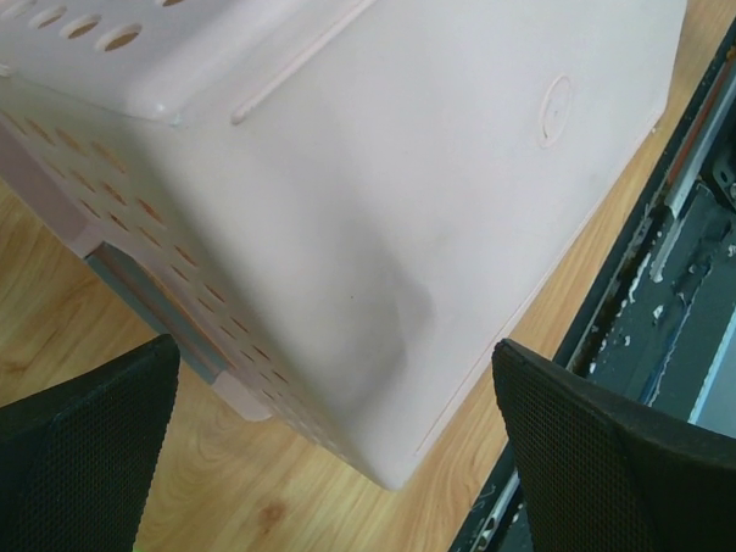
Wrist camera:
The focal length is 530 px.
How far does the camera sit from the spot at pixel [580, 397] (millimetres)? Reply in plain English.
The spot at pixel [580, 397] sits about 100 millimeters away.
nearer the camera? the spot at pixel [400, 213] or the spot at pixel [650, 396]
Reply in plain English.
The spot at pixel [400, 213] is nearer.
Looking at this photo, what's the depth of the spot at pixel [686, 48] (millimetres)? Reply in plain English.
Estimated at 456 millimeters.
